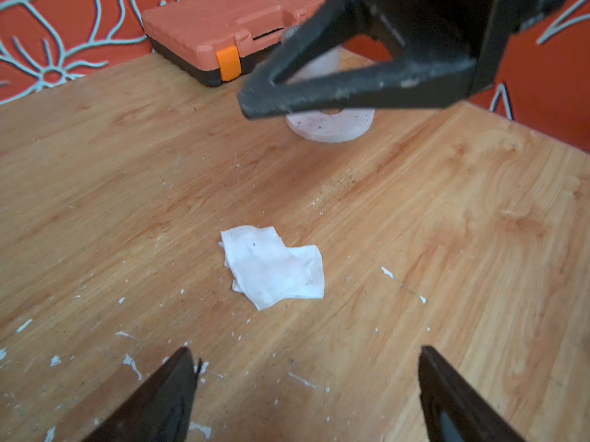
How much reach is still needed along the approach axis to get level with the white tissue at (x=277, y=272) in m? 0.117 meters
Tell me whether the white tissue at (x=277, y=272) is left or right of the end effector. left
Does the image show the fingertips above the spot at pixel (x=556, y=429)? yes
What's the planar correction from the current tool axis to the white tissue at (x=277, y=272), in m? left 0.025 meters, down 0.060 meters
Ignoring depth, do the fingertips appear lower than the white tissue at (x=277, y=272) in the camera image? yes
